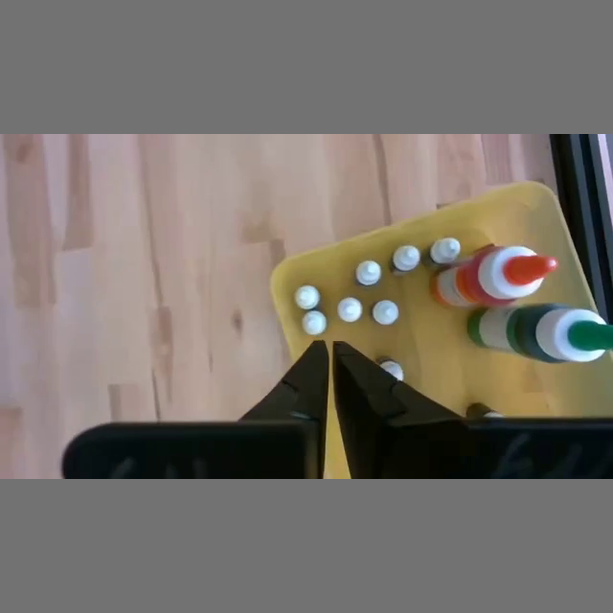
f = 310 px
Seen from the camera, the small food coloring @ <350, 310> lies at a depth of 22.6 cm.
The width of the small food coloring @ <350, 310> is 1.8 cm.
